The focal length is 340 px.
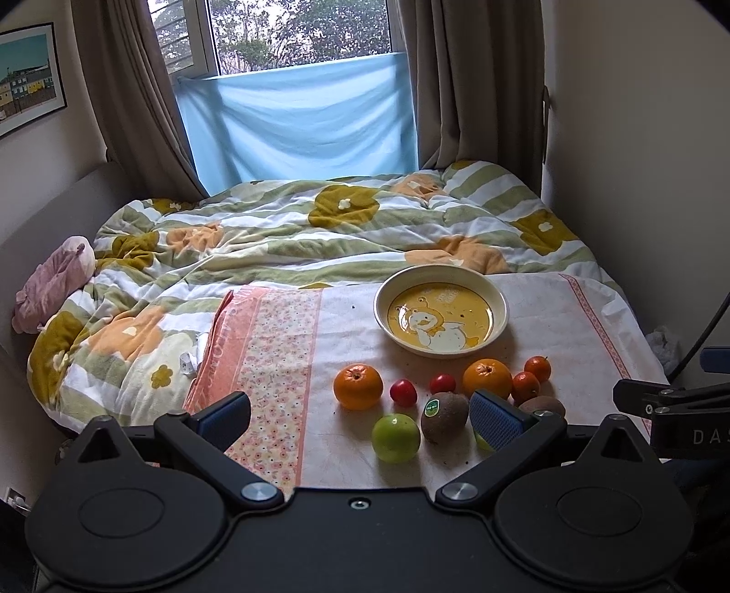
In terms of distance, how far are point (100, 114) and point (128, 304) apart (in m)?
1.149

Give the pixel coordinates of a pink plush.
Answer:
(55, 283)

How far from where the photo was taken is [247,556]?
0.044m

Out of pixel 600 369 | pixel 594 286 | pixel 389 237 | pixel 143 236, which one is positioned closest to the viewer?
pixel 600 369

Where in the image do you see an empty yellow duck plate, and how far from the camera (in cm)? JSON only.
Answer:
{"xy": [499, 314], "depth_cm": 47.7}

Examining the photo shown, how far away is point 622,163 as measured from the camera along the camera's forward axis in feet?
2.643

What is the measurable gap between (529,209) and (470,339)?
33.60 inches

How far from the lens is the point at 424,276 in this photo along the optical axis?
56.3cm

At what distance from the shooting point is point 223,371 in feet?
1.566

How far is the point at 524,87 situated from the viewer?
44.29 inches

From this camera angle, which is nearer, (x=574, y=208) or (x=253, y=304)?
(x=253, y=304)

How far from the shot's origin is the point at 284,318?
55.1cm

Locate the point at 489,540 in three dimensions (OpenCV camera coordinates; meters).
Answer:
(0.023, 0.040, 0.047)

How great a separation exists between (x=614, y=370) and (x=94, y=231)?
174.5cm

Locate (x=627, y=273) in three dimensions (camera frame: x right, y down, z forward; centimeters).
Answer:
(93.2, -15.2, 90.6)

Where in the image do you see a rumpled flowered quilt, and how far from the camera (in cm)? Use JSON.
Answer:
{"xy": [283, 228], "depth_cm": 113.5}

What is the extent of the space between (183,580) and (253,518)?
0.020m

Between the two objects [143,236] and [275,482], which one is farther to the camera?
[143,236]

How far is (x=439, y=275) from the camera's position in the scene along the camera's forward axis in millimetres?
561

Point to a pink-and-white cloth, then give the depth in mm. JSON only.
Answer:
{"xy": [273, 364], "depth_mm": 481}

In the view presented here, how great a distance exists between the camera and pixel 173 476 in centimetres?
6.0
